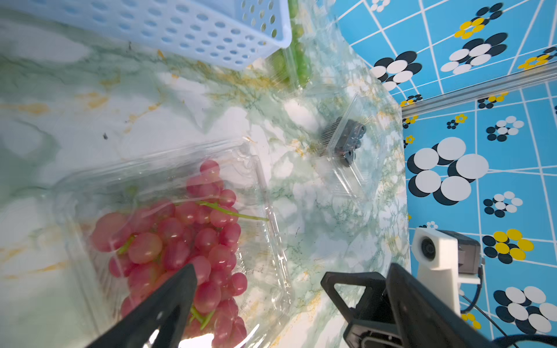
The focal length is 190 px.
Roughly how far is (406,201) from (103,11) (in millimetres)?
811

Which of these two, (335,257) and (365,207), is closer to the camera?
(335,257)

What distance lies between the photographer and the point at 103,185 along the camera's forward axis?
0.156 metres

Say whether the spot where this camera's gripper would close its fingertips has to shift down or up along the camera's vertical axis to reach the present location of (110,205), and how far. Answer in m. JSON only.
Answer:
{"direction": "up", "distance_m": 0.019}

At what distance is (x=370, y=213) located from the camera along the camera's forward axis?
48.6cm

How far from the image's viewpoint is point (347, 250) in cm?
39.3

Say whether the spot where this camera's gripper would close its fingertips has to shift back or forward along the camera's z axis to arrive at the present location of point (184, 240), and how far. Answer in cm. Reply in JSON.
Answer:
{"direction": "forward", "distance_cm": 5.4}

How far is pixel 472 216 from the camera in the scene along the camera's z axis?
0.622 metres

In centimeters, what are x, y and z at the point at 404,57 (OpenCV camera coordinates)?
(33.9, -28.8, 56.8)

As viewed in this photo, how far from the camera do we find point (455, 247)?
0.579ft

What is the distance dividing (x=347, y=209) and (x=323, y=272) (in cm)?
13.1

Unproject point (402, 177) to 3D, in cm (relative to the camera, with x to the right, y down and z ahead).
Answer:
(40.1, 4.5, 68.8)

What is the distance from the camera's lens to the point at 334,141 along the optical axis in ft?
0.980

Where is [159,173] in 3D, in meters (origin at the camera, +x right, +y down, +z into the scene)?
(-0.121, 0.008, 0.183)

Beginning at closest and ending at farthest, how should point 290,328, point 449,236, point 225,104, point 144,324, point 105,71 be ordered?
1. point 144,324
2. point 105,71
3. point 449,236
4. point 225,104
5. point 290,328

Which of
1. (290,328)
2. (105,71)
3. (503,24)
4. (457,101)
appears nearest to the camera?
(105,71)

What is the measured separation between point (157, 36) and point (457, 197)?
868 millimetres

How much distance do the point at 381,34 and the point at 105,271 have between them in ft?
2.127

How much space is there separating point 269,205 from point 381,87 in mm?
569

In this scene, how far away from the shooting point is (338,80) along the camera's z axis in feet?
1.448

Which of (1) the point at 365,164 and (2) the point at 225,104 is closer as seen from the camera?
(2) the point at 225,104

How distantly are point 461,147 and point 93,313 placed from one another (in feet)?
3.050

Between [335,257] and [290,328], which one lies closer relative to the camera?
[290,328]

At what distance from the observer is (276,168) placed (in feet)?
0.938

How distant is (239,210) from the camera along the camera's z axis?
236 mm

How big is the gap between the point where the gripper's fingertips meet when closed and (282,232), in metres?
0.191

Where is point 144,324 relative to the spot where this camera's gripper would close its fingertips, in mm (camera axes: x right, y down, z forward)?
(-48, -1, -31)
